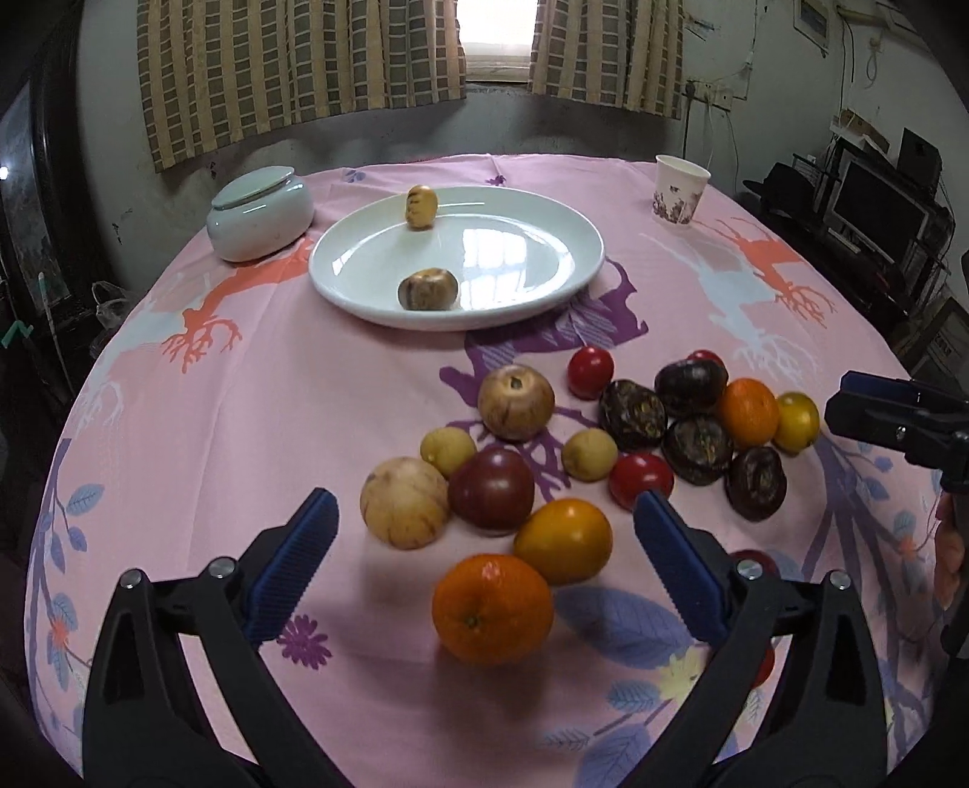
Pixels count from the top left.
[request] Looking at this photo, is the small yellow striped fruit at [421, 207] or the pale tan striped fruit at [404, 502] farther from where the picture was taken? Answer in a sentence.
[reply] Between the small yellow striped fruit at [421, 207] and the pale tan striped fruit at [404, 502], the greater distance from the camera belongs to the small yellow striped fruit.
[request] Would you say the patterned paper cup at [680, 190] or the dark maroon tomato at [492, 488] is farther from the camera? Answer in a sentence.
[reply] Between the patterned paper cup at [680, 190] and the dark maroon tomato at [492, 488], the one lying at greater depth is the patterned paper cup.
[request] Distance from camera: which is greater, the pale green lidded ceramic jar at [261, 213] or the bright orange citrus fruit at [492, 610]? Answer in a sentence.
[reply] Checking the pale green lidded ceramic jar at [261, 213] against the bright orange citrus fruit at [492, 610], the farther from the camera turns out to be the pale green lidded ceramic jar.
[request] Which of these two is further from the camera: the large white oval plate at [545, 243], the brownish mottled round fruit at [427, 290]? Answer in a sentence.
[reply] In this photo, of the large white oval plate at [545, 243] and the brownish mottled round fruit at [427, 290], the more distant one is the large white oval plate.
